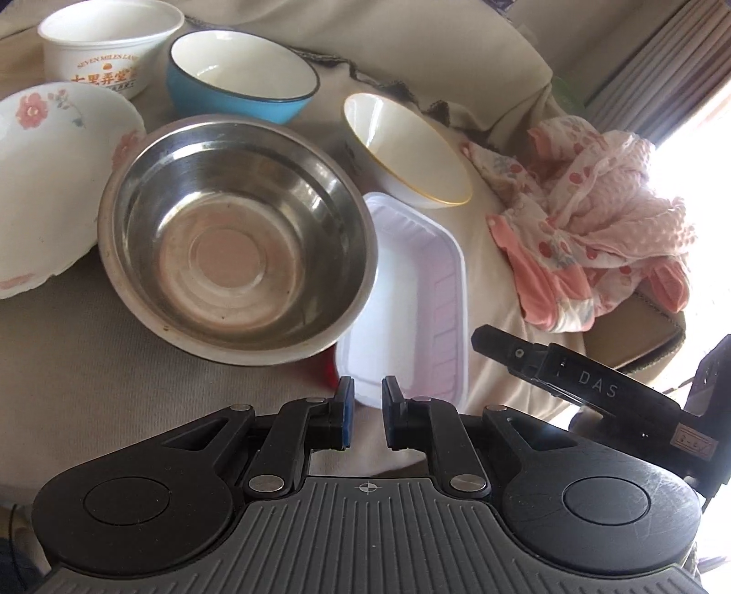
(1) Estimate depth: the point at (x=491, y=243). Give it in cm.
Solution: About 43.8 centimeters.
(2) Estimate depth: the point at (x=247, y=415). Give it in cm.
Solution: About 8.8 centimeters.
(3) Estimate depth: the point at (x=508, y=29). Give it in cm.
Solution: About 48.7 centimeters.
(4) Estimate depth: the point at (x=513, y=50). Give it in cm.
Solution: About 52.4 centimeters.
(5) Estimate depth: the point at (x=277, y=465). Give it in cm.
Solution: About 6.6 centimeters.
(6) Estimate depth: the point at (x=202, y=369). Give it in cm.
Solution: About 18.5 centimeters.
